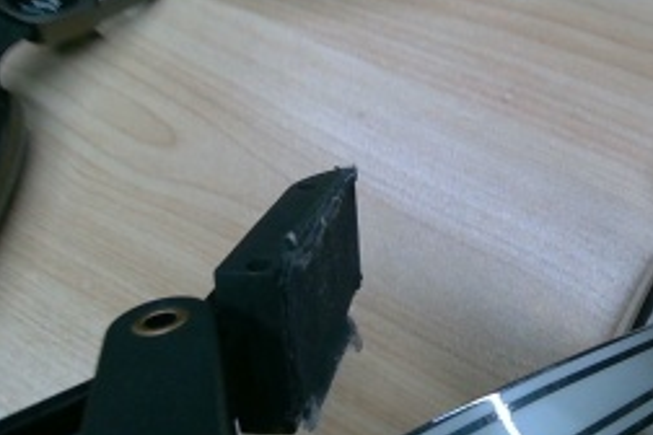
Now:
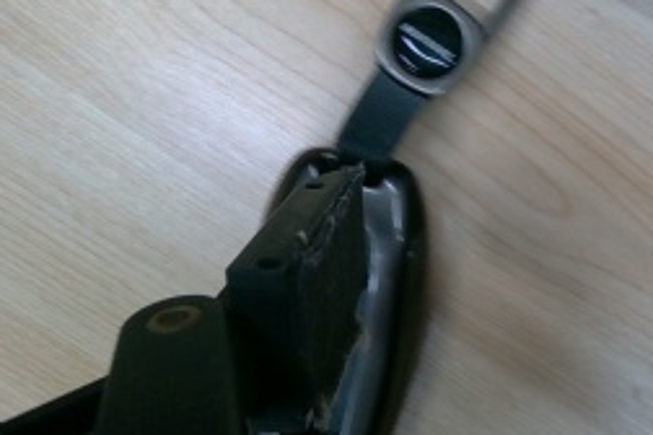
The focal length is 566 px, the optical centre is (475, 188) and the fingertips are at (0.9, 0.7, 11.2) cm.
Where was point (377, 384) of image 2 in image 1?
out of view
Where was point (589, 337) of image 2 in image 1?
[182, 255]
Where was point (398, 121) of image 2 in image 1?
[1, 42]
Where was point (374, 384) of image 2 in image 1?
out of view
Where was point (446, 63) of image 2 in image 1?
[58, 8]
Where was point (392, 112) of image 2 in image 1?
out of view
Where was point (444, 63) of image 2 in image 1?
[56, 9]
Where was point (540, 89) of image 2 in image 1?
[159, 58]
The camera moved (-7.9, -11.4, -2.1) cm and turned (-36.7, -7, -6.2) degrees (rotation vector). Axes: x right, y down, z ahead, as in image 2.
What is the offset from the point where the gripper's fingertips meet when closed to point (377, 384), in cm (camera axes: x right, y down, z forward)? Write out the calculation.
In image 1: out of view, so can't triangulate
Depth by eye: about 13.3 cm
Right of the camera = (x - centre x) * depth / focal length = (377 - 475) * 13.3 / 566 = -2.3 cm
Down from the camera = (y - centre y) * depth / focal length = (384 - 188) * 13.3 / 566 = 4.6 cm
Offset = (right, down, depth) - fingertips = (-2.3, 4.6, 13.3) - (0.9, 0.7, 11.2) = (-3.2, 3.9, 2.1) cm
Between the fingers? no
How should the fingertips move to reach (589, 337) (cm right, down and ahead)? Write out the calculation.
In image 1: (182, 255)
Lens distortion: small
Corrected for the turn = (182, 255) rotated by (36.7, 7, 6.2) degrees = (243, -165)
Parallax in y = -165 - 337 = -502 px
Pixels from centre = -165 - 188 = -353 px
Depth = (focal length * move down - pixels from centre * move ahead) / parallax = (566 * (-11.4) - (-353) * (-2.1)) / (-502) = (-6452.4 - 741.3) / (-502) = -7193.7 / (-502) = 14.3 cm
Right of the camera = (x - centre x) * depth / focal length = (589 - 475) * 14.3 / 566 = 2.9 cm
Down from the camera = (y - centre y) * depth / focal length = (337 - 188) * 14.3 / 566 = 3.8 cm
Offset = (right, down, depth) - fingertips = (2.9, 3.8, 14.3) - (0.9, 0.7, 11.2) = (2.0, 3.1, 3.1) cm
Between the fingers? no
